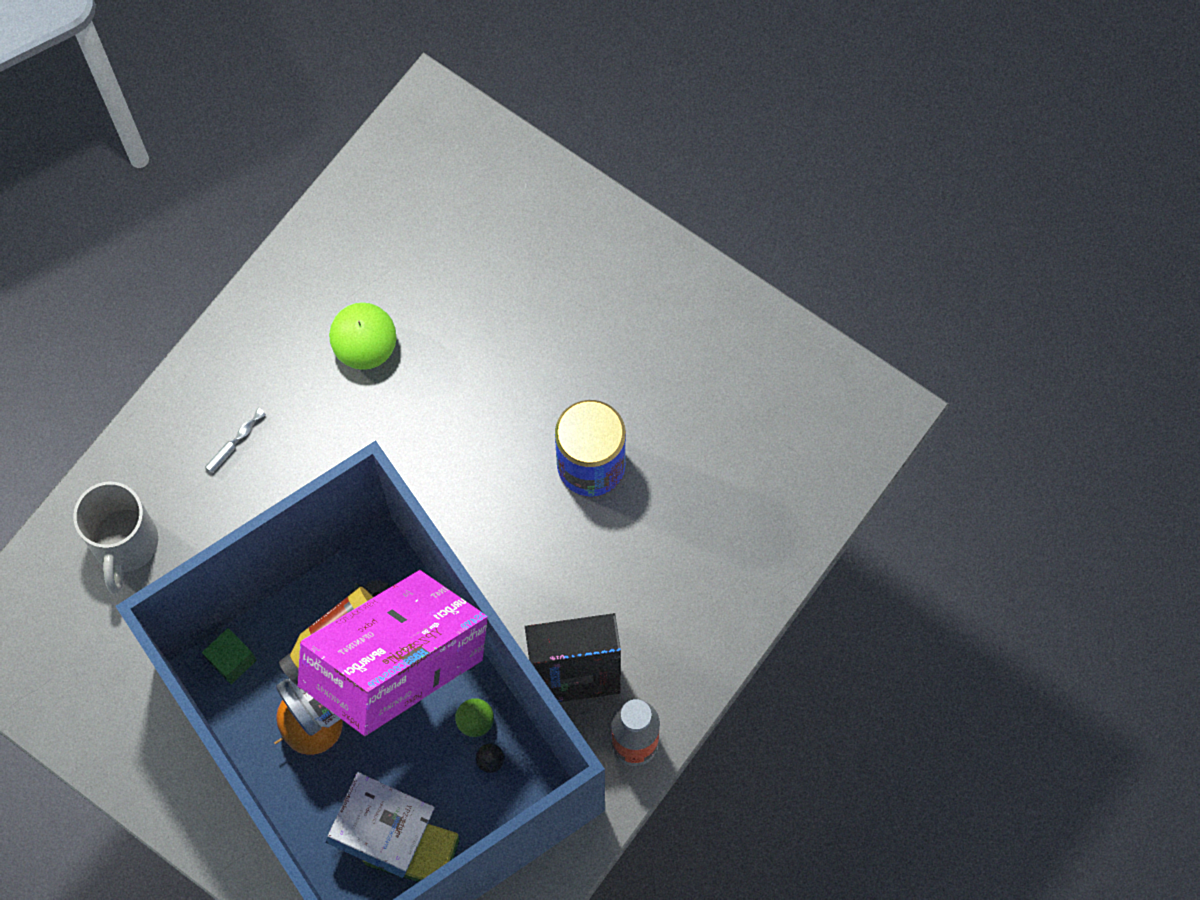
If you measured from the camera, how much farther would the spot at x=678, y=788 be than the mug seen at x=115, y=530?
2.5ft

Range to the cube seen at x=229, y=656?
8.2ft

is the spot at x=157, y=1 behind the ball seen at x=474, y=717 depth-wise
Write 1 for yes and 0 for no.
1

